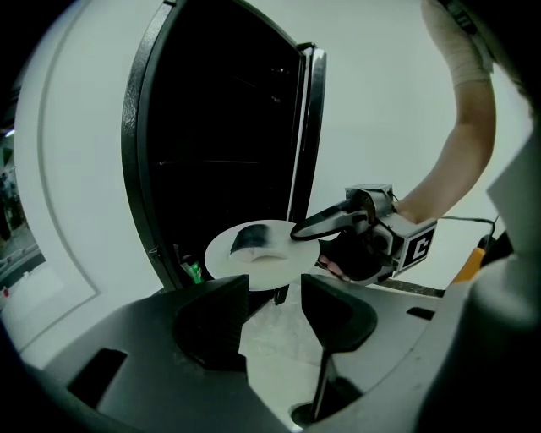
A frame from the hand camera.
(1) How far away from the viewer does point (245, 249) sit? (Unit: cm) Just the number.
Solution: 14.2
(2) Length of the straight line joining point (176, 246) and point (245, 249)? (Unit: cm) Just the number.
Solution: 22.4
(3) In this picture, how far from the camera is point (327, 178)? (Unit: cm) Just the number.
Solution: 63.3
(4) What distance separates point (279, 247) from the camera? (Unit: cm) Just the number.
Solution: 15.4
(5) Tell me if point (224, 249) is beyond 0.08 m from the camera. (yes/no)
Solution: Yes
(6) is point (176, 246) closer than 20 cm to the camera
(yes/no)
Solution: No
